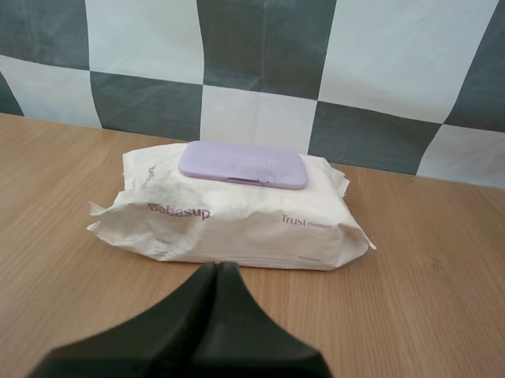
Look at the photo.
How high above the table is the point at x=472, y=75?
14.2 centimetres

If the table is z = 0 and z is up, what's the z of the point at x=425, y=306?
0.0 centimetres

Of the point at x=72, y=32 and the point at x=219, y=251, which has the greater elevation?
the point at x=72, y=32

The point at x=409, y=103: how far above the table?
10.0 centimetres

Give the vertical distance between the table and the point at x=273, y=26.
16.4 centimetres

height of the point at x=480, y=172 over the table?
2.1 centimetres

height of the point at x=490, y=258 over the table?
0.0 centimetres

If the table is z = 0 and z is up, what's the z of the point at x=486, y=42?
17.5 centimetres

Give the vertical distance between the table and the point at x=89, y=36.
12.4 centimetres

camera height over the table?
21.5 centimetres

